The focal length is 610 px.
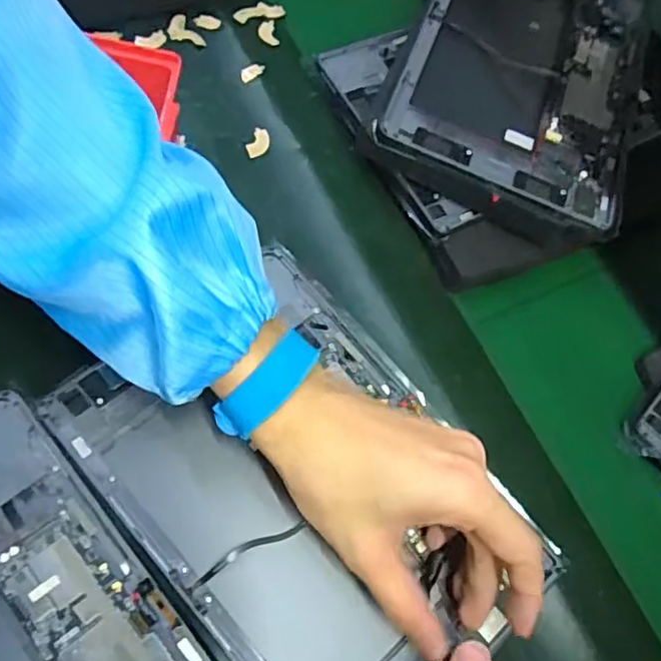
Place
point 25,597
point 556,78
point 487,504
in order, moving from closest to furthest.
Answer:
point 487,504
point 25,597
point 556,78

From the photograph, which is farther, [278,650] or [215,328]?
[278,650]

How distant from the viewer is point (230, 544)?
318 millimetres

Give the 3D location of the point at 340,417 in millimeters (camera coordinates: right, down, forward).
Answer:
(4, 39, 271)

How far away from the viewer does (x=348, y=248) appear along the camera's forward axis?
42.2 centimetres

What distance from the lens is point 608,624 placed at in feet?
1.161

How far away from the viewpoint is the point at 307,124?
0.463 m

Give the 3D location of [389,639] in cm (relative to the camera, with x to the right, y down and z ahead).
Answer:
(3.1, 16.4, 31.2)

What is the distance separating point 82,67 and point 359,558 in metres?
0.251

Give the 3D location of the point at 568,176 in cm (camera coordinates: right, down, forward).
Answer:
(16.2, -10.3, 42.6)

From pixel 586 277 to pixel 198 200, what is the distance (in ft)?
1.071

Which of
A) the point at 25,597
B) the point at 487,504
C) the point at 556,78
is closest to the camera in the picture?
the point at 487,504

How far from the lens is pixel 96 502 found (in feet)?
1.030

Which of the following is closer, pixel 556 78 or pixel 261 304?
pixel 261 304

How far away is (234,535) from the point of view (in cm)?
32.1

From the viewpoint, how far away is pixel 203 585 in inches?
12.09

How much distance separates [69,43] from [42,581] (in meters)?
0.249

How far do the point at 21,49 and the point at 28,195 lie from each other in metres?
0.059

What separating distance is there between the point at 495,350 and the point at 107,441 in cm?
26.0

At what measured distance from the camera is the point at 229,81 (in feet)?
1.548

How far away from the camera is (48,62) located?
26.3 cm

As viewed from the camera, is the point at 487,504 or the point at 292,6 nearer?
the point at 487,504

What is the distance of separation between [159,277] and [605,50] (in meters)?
0.417
